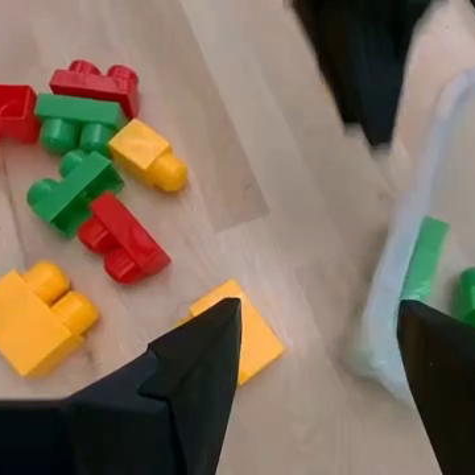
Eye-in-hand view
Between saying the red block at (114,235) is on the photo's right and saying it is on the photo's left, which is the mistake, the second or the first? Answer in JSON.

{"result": "the first"}

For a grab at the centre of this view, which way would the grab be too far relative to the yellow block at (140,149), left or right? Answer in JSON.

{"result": "right"}

